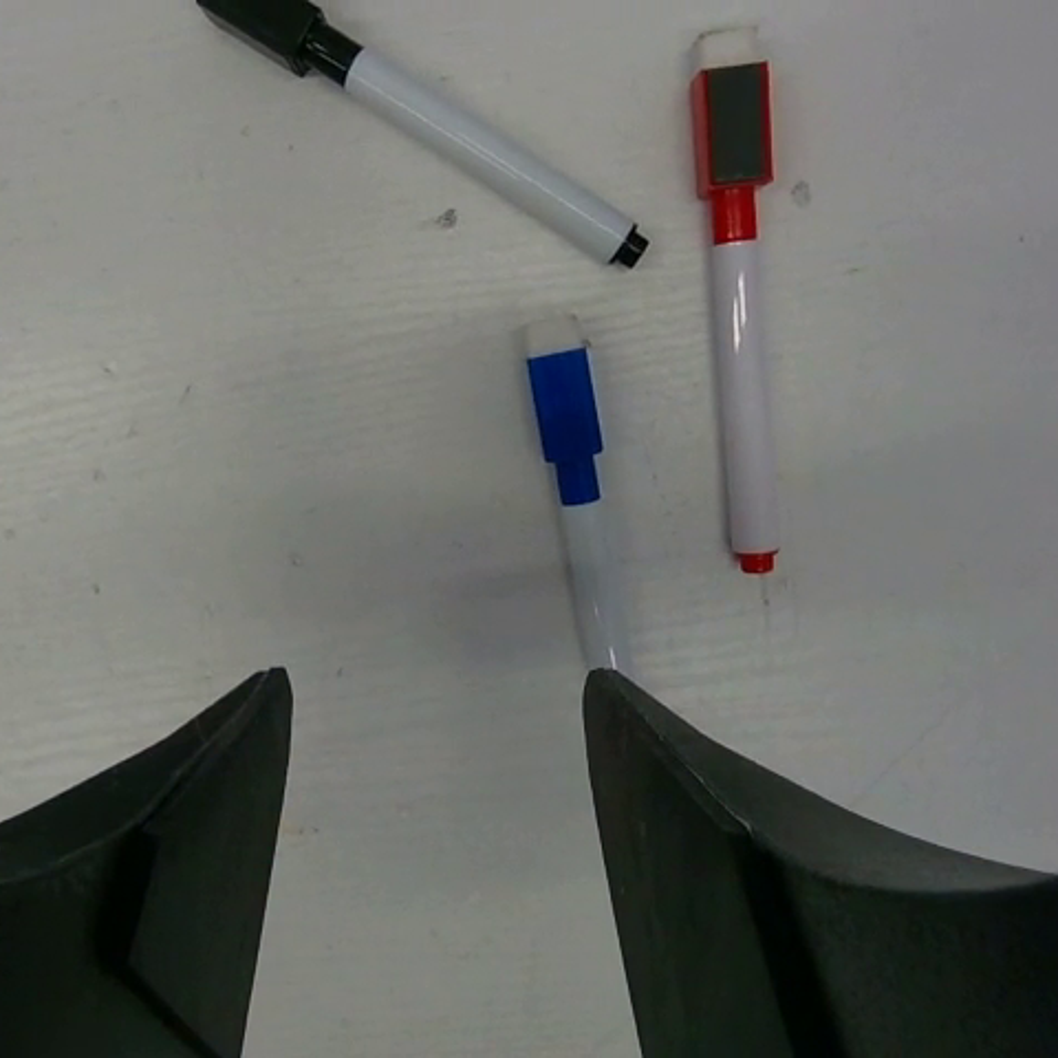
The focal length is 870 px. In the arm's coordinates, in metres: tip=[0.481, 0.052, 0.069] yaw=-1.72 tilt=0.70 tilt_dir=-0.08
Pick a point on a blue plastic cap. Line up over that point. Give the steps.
Blue plastic cap: at (560, 375)
Where the gripper would land: (452, 578)
Gap right in the picture ≈ 0.023 m
Gap up in the picture ≈ 0.046 m
Picture right, in the arm's axes = (cos(yaw), sin(yaw)) = (cos(-1.72), sin(-1.72)) = (-0.149, -0.989)
Picture up, in the arm's axes = (-sin(yaw), cos(yaw)) = (0.989, -0.149)
Move = gap right * picture right + gap up * picture up = 0.023 * (-0.149, -0.989) + 0.046 * (0.989, -0.149) = (0.042, -0.030) m
Target = tip + move = (0.481, 0.052) + (0.042, -0.030) = (0.523, 0.022) m
Length of the move = sqrt(0.042^2 + (-0.030)^2) = 0.052 m
Already lined up (within 0.02 m)? 0.052 >= 0.02, so no
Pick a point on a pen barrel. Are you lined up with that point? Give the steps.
Pen barrel: at (594, 225)
Where the gripper would land: (452, 578)
Gap right in the picture ≈ 0.031 m
Gap up in the picture ≈ 0.077 m
Picture right, in the arm's axes = (cos(yaw), sin(yaw)) = (cos(-1.72), sin(-1.72)) = (-0.149, -0.989)
Picture up, in the arm's axes = (-sin(yaw), cos(yaw)) = (0.989, -0.149)
Move = gap right * picture right + gap up * picture up = 0.031 * (-0.149, -0.989) + 0.077 * (0.989, -0.149) = (0.072, -0.042) m
Target = tip + move = (0.481, 0.052) + (0.072, -0.042) = (0.553, 0.010) m
Length of the move = sqrt(0.072^2 + (-0.042)^2) = 0.083 m
Lined up (within 0.02 m)? 0.083 >= 0.02, so no
